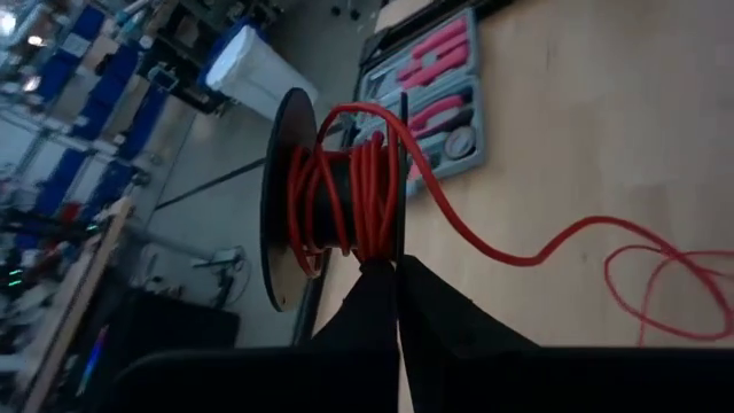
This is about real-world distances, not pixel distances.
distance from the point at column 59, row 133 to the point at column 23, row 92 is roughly 0.54m
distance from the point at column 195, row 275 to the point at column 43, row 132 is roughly 3.37m
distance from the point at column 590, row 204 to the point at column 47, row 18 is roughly 6.18m
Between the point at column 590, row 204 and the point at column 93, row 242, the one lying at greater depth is the point at column 93, row 242.
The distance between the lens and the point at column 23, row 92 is 4.33m.
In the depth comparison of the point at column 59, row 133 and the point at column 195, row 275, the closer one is the point at column 195, row 275.
